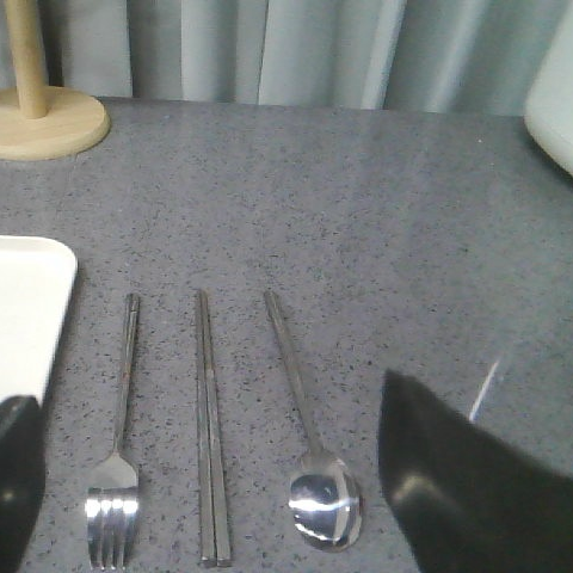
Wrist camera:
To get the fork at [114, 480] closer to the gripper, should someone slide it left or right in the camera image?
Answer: right
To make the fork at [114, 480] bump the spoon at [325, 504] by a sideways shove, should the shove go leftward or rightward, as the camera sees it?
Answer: rightward
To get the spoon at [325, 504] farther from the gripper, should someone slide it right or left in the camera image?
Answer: right
